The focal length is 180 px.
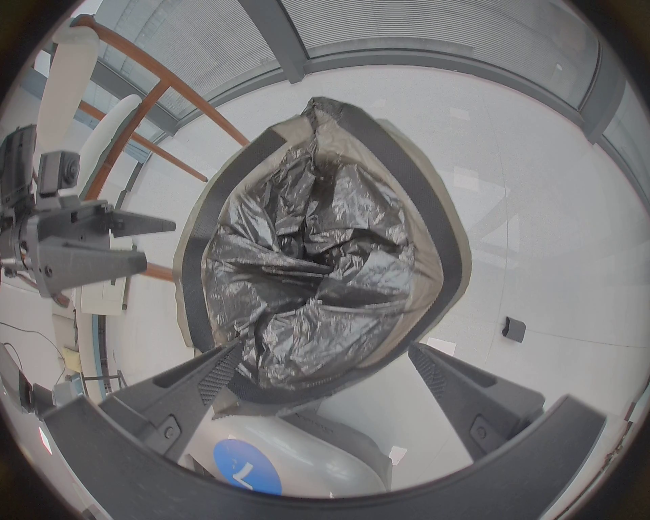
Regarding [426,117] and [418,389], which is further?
[426,117]

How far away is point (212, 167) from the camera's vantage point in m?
0.691

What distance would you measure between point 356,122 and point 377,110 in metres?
0.496

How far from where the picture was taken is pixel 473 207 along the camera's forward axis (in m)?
0.309

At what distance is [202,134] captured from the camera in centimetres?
85.9

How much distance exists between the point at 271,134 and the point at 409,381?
0.455 m

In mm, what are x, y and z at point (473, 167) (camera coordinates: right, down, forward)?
(371, -231, 318)

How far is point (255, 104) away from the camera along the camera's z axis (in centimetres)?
70.6

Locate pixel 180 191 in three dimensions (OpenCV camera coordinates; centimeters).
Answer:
(-79.5, -38.6, 76.7)

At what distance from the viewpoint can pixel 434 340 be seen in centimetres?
29.2

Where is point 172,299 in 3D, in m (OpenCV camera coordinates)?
(-0.636, 0.162, 0.588)

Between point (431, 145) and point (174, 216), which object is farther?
point (174, 216)

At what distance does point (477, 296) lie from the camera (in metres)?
0.278

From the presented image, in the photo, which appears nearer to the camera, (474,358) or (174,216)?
(474,358)

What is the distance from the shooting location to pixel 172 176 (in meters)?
0.878

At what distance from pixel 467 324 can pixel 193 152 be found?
1.481m

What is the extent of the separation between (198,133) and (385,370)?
1.621 m

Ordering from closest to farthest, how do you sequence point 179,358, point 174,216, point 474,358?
point 474,358 → point 179,358 → point 174,216

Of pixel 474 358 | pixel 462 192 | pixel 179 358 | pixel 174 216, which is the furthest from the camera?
pixel 174 216

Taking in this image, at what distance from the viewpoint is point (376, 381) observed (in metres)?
0.308

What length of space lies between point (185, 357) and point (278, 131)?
0.779m

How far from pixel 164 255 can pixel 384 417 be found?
1.077 meters

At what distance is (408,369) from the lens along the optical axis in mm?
294
